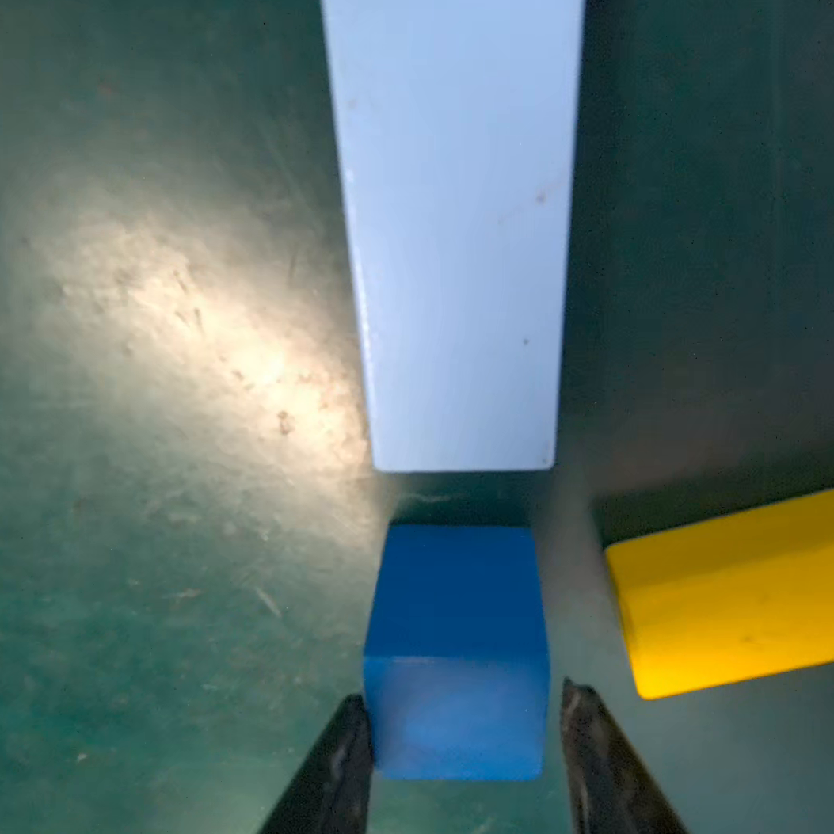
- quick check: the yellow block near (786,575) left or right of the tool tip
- Right.
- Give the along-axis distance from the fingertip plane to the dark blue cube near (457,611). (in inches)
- 0.2in.
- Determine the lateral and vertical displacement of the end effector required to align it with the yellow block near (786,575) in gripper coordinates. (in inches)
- Right by 2.1in, up by 1.1in.
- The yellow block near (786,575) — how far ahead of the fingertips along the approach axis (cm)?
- 1.3cm.
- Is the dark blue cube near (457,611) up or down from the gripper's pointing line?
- Up.
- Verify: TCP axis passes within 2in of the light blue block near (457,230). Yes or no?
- No.
